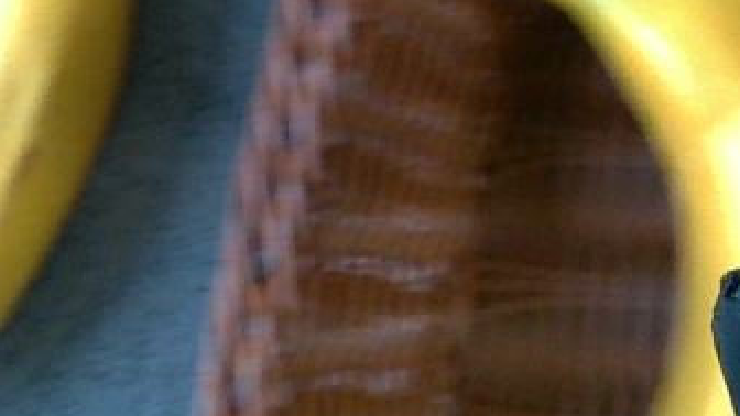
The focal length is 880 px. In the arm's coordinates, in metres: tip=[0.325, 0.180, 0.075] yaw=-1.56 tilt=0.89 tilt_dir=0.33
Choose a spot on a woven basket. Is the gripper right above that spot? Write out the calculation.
Woven basket: pixel (443, 289)
Where the gripper would land: (487, 336)
Gap right in the picture ≈ -0.009 m
Gap up in the picture ≈ 0.010 m
Picture right, in the arm's axes = (cos(yaw), sin(yaw)) = (cos(-1.56), sin(-1.56)) = (0.011, -1.000)
Picture up, in the arm's axes = (-sin(yaw), cos(yaw)) = (1.000, 0.011)
Move = gap right × picture right + gap up × picture up = -0.009 × (0.011, -1.000) + 0.010 × (1.000, 0.011) = (0.010, 0.009) m
Goal = tip + move = (0.325, 0.180) + (0.010, 0.009) = (0.335, 0.189) m
Distance to move = √(0.010² + 0.009²) = 0.013 m
Lined up (within 0.02 m)? 0.013 < 0.02, so yes
